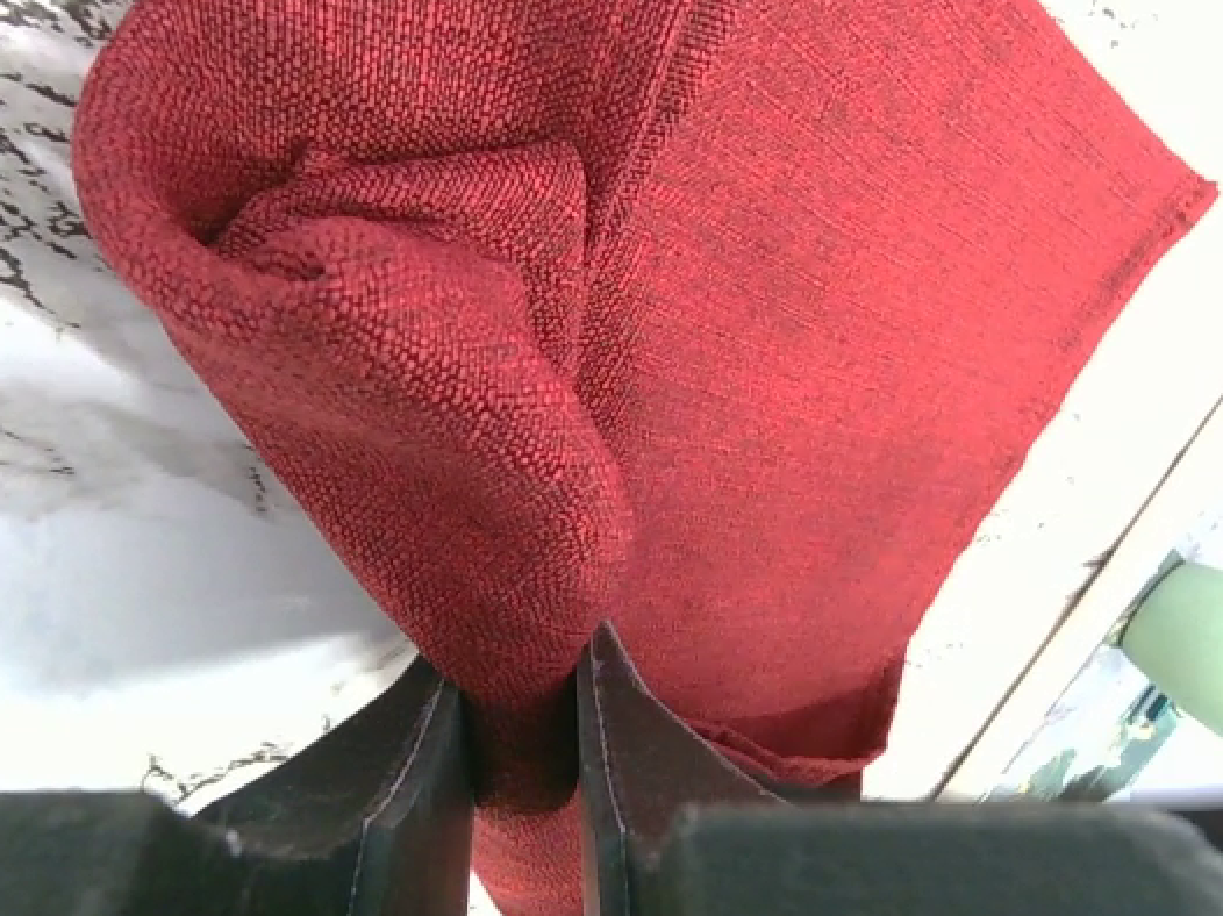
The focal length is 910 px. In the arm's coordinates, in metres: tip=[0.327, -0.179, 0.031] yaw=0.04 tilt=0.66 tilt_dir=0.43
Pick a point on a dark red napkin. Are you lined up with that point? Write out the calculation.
Dark red napkin: pixel (659, 294)
Going straight down, the gripper lands at: (477, 587)
Offset right in the picture ~ 0.036 m
Offset up in the picture ~ 0.047 m
Picture right, in the arm's axes = (cos(yaw), sin(yaw)) = (cos(0.04), sin(0.04)) = (0.999, 0.040)
Picture up, in the arm's axes = (-sin(yaw), cos(yaw)) = (-0.040, 0.999)
Move = offset right * picture right + offset up * picture up = 0.036 * (0.999, 0.040) + 0.047 * (-0.040, 0.999) = (0.034, 0.048) m
New position = tip + move = (0.327, -0.179) + (0.034, 0.048) = (0.361, -0.131) m
Distance to move = sqrt(0.034**2 + 0.048**2) = 0.059 m
Lined up (within 0.02 m)? 0.059 >= 0.02, so no
